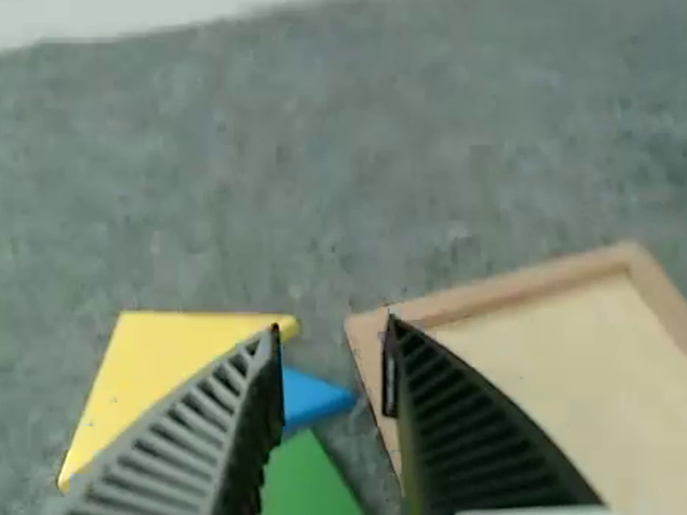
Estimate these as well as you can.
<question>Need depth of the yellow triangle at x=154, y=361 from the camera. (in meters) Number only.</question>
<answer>0.243</answer>
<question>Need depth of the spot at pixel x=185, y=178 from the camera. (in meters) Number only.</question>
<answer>0.320</answer>
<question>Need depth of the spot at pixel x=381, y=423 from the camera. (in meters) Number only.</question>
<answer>0.225</answer>
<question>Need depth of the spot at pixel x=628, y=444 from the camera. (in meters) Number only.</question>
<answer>0.219</answer>
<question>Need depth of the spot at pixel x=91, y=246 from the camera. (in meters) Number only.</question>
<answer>0.295</answer>
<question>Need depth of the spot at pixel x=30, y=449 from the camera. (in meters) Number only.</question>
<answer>0.234</answer>
